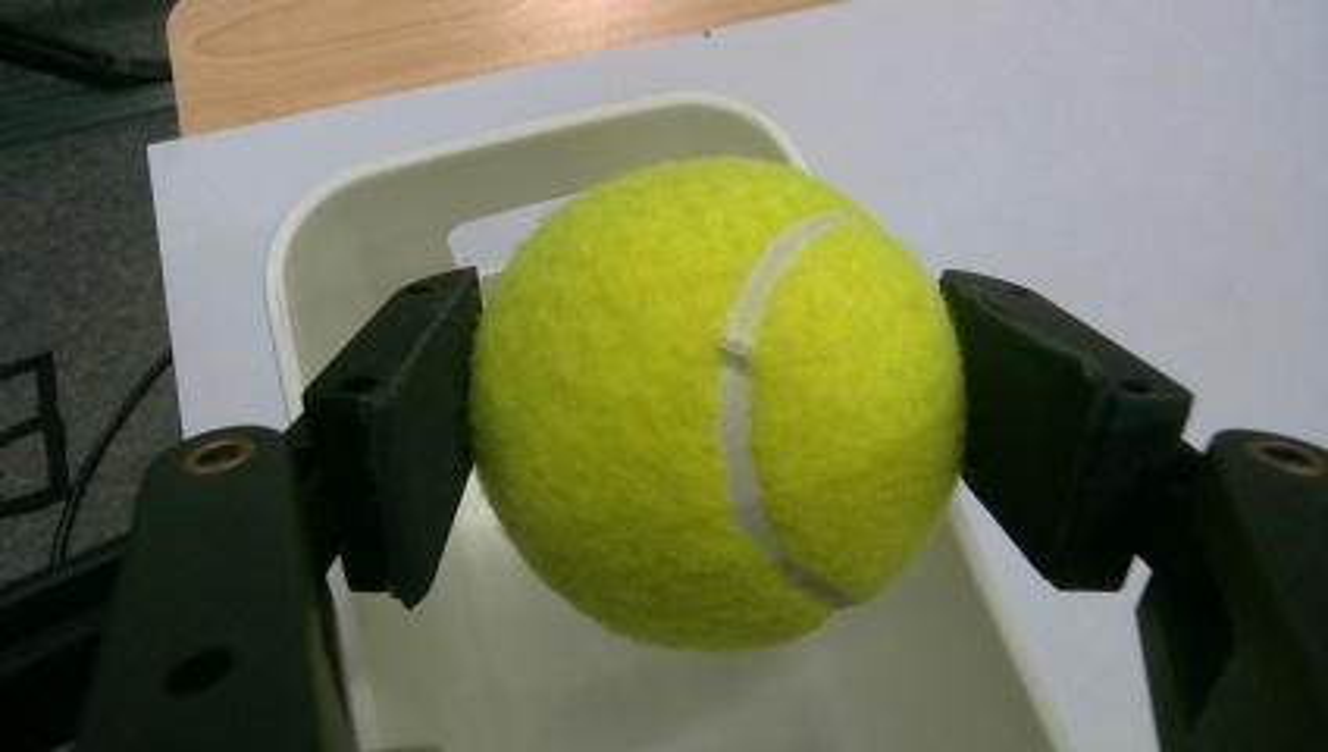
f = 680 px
Before I pick it up, is the tennis ball at (x=715, y=386) wider than 6.1 inches? Answer yes or no.
no
So how far away from us is the tennis ball at (x=715, y=386) in this picture?
3.0 inches
Okay, the white bin at (x=487, y=672) versus the wooden strip at (x=274, y=57): which one's closer to the camera?
the white bin
From the tennis ball at (x=715, y=386), how far is the wooden strip at (x=274, y=57)?
11.5 inches
